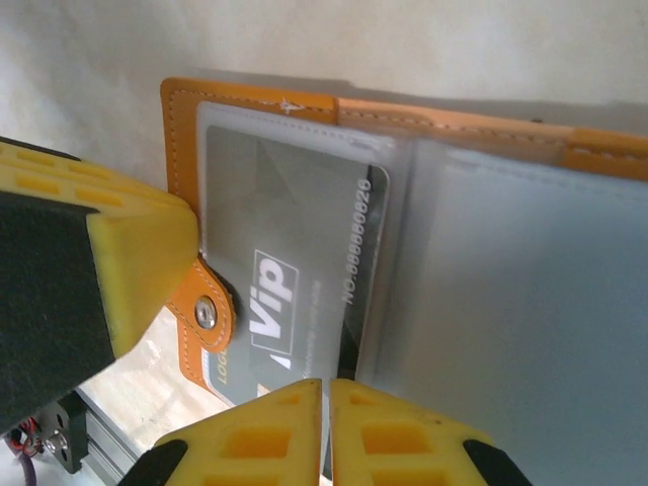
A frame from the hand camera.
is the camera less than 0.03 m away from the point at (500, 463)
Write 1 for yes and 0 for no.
0
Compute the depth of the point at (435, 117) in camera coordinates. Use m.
Roughly 0.075 m
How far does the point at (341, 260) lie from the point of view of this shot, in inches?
Roughly 3.4 in
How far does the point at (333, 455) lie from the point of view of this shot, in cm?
Roughly 6.1 cm
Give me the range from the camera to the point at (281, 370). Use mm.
Roughly 110 mm
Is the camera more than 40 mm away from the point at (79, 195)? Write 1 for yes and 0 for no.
1
